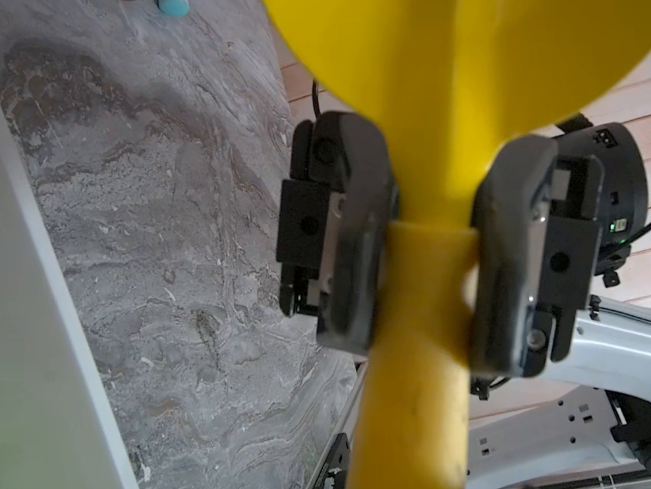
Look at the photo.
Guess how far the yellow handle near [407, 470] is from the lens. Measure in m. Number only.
0.086
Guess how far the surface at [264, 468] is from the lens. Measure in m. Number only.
0.420
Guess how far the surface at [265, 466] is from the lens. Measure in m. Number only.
0.424
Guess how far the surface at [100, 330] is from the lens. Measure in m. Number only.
0.288
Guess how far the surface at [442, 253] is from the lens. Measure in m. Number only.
0.091
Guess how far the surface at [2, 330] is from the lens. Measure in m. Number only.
0.182
